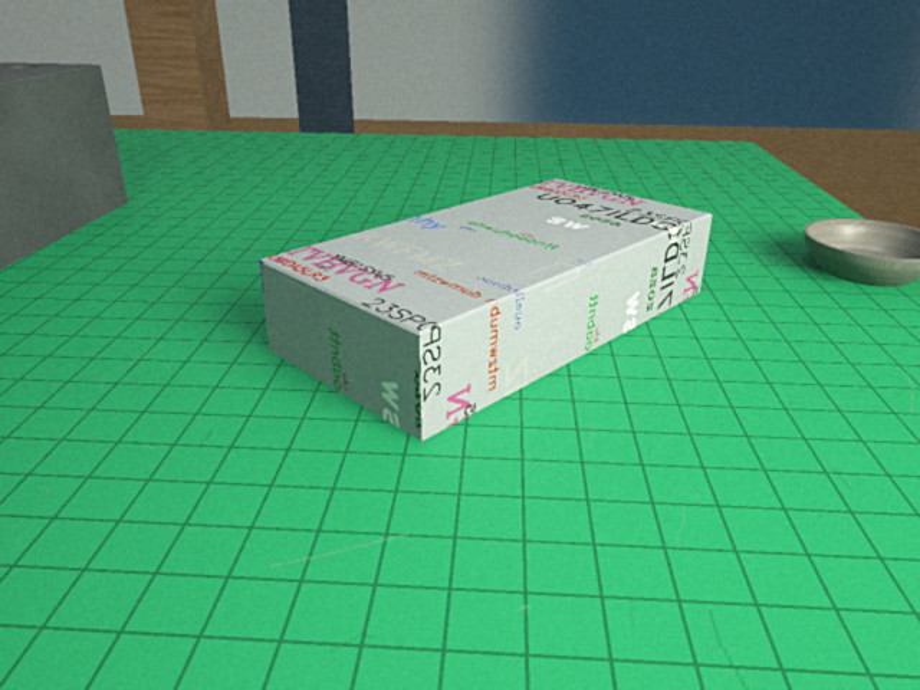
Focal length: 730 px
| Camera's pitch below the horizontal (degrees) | 27° |
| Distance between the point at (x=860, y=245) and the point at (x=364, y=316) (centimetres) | 25.6 centimetres |
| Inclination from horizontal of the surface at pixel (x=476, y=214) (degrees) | 0° |
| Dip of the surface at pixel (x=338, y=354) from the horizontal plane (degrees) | 90° |
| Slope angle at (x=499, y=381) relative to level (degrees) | 90° |
